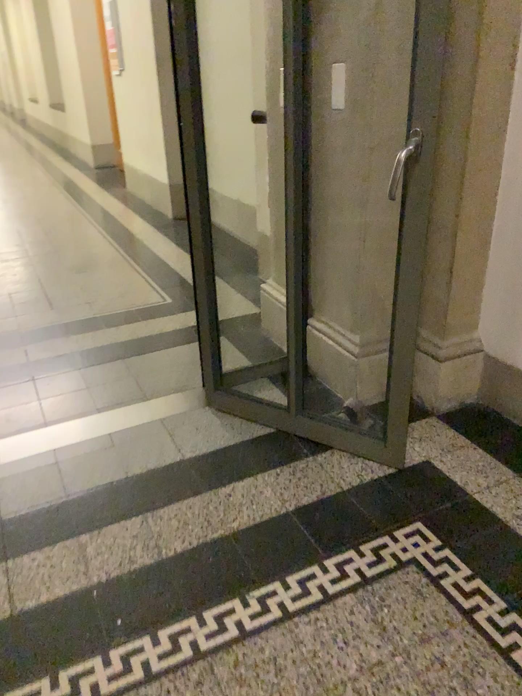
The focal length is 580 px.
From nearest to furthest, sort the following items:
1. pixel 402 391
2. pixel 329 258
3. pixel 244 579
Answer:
1. pixel 244 579
2. pixel 402 391
3. pixel 329 258

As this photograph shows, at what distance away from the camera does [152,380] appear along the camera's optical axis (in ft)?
8.40

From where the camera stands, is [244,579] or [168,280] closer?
[244,579]

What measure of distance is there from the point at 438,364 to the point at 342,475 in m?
0.62

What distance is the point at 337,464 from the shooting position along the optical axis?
1.98m

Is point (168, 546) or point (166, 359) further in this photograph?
point (166, 359)

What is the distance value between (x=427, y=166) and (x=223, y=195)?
2847 millimetres

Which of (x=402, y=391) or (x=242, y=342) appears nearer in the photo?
(x=402, y=391)

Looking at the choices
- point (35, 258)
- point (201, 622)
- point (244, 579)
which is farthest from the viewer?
point (35, 258)

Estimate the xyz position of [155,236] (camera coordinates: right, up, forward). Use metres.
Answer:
(-0.90, 0.89, 4.98)

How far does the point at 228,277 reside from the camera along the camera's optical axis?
3.76 metres

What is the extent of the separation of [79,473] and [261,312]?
1306 millimetres

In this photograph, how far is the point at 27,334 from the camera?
10.1 feet

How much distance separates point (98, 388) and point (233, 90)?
2.73m

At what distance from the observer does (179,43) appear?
177cm

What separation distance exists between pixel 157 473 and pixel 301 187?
1054 mm

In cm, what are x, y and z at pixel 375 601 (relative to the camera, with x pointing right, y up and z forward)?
(29, -66, 148)

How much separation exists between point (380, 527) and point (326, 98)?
143 centimetres

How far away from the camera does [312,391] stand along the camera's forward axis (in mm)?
2068

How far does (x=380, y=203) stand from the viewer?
2035mm

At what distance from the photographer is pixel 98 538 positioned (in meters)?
1.70

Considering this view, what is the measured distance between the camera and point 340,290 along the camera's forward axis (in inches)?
87.5

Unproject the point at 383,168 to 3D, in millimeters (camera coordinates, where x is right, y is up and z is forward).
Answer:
(422, 587, 1974)
